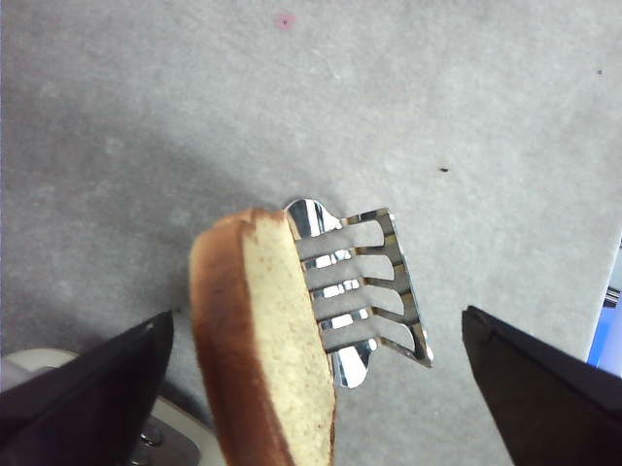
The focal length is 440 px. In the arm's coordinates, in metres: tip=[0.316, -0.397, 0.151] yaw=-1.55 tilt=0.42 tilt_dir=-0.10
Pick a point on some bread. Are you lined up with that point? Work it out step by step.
Bread: pixel (262, 356)
Going straight down, the gripper lands at: (311, 305)
Gap right in the picture ≈ -0.016 m
Gap up in the picture ≈ -0.008 m
Picture right, in the arm's axes = (cos(yaw), sin(yaw)) = (cos(-1.55), sin(-1.55)) = (0.021, -1.000)
Picture up, in the arm's axes = (-sin(yaw), cos(yaw)) = (1.000, 0.021)
Move = gap right * picture right + gap up * picture up = -0.016 * (0.021, -1.000) + (-0.008) * (1.000, 0.021) = (-0.008, 0.016) m
New position = tip + move = (0.316, -0.397) + (-0.008, 0.016) = (0.308, -0.381) m
Distance to move = sqrt((-0.008)^2 + 0.016^2) = 0.018 m
Lined up (within 0.02 m)? 0.018 < 0.02, so yes
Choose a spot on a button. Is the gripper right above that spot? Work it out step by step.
Button: pixel (152, 436)
Going straight down, the gripper lands at: (311, 305)
Gap right in the picture ≈ -0.078 m
Gap up in the picture ≈ -0.067 m
Picture right, in the arm's axes = (cos(yaw), sin(yaw)) = (cos(-1.55), sin(-1.55)) = (0.021, -1.000)
Picture up, in the arm's axes = (-sin(yaw), cos(yaw)) = (1.000, 0.021)
Move = gap right * picture right + gap up * picture up = -0.078 * (0.021, -1.000) + (-0.067) * (1.000, 0.021) = (-0.069, 0.077) m
New position = tip + move = (0.316, -0.397) + (-0.069, 0.077) = (0.247, -0.320) m
Distance to move = sqrt((-0.069)^2 + 0.077^2) = 0.103 m
Lined up (within 0.02 m)? 0.103 >= 0.02, so no
